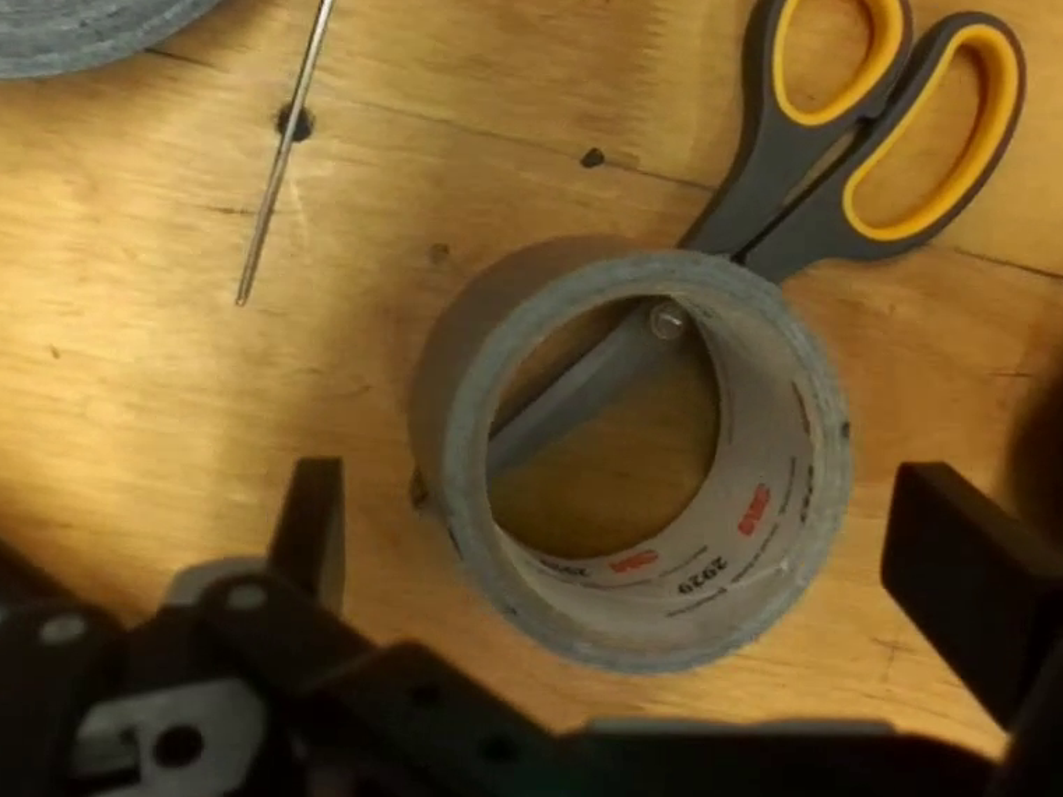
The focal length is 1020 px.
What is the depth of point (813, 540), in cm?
23.2
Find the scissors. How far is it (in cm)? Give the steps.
Location: (768, 226)
Edges: (810, 264), (908, 5)
Size in the image = sqrt((908 - 810)^2 + (264 - 5)^2) = 277 px
Real size ≈ 7.1 cm
Depth = focal length * real size / size in the image = 1020 * 7.1 / 277 = 26.1 cm
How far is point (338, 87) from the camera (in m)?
0.26
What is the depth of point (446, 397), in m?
0.22
